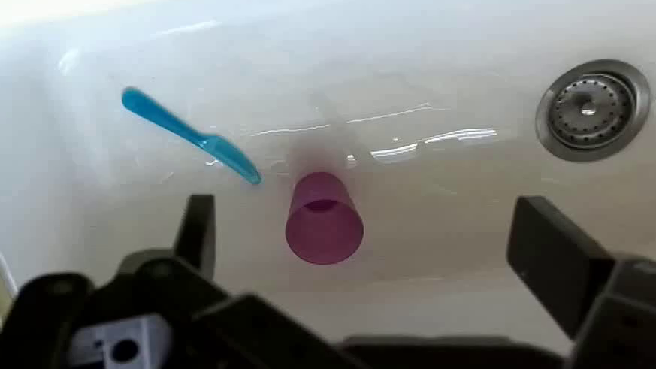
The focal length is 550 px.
Edge to edge, the purple cup spans seven centimetres.
As the crow flies, the blue knife at (188, 135) to the purple cup at (324, 214) is seventeen centimetres.
In real life, the purple cup is about ten centimetres long.
The blue knife appears at a camera distance of fifty-nine centimetres.
